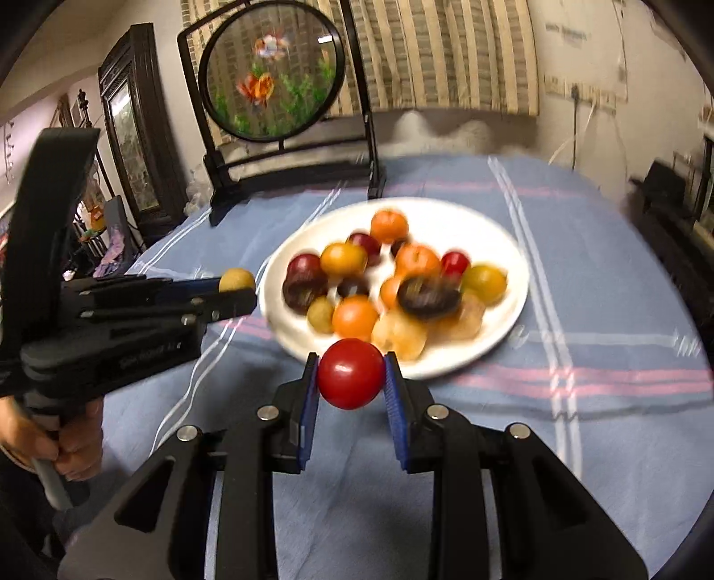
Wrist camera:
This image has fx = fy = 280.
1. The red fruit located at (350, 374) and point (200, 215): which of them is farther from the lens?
point (200, 215)
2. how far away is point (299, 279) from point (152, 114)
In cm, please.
159.0
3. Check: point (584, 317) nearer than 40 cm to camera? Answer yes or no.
yes
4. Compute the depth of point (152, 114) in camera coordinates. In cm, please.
95.3
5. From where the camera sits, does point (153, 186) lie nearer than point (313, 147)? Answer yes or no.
no
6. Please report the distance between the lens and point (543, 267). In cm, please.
23.9
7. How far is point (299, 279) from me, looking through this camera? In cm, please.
23.4
